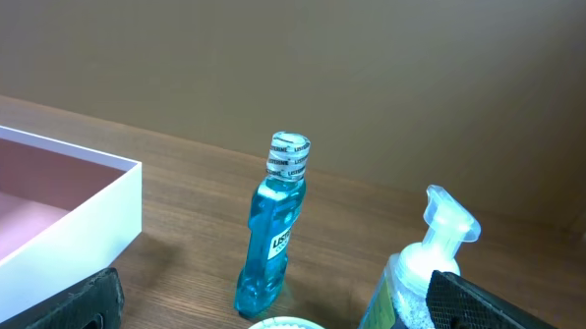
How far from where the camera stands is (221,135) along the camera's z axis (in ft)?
2.071

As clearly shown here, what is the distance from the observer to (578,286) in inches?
18.30

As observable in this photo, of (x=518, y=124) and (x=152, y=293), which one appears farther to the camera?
(x=518, y=124)

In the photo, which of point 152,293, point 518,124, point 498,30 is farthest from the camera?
point 518,124

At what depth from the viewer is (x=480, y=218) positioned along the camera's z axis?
23.43 inches

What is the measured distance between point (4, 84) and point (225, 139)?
18.87 inches

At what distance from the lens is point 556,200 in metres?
0.609

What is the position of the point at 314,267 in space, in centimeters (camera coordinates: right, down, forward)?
(2.5, 12.3, 38.0)

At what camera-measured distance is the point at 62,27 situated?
577 millimetres

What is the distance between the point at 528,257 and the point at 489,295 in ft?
1.802

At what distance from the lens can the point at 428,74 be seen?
21.30 inches

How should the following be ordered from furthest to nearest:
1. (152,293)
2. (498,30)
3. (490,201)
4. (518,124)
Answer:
1. (490,201)
2. (518,124)
3. (498,30)
4. (152,293)

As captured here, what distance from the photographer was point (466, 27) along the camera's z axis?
504mm

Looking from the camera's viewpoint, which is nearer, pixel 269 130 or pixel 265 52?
pixel 265 52

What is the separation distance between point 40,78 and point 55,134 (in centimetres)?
16.9

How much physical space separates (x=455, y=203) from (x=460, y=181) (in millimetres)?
442

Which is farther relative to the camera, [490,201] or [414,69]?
[490,201]

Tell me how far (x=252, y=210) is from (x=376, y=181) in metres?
0.426

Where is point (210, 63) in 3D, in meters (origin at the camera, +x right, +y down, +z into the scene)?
(-0.149, -0.184, 0.575)

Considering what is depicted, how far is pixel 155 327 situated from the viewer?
0.880 ft

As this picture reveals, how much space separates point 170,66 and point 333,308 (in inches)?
19.62

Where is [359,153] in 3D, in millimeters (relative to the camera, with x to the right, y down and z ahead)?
(126, -21, 615)

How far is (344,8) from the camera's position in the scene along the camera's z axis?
51.2 centimetres
